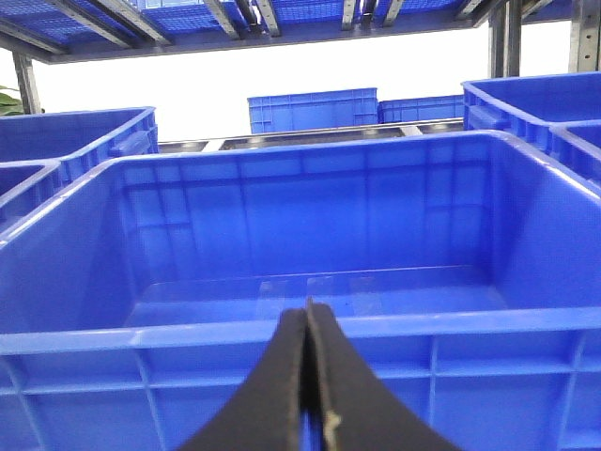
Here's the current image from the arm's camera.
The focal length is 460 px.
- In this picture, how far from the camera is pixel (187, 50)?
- It's about 2158 millimetres away.
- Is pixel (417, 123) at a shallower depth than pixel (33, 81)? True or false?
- True
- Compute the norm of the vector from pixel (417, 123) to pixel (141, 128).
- About 721 millimetres.
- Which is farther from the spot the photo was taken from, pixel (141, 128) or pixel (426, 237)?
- Pixel (141, 128), I'd say.
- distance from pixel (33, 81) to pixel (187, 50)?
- I get 720 millimetres.
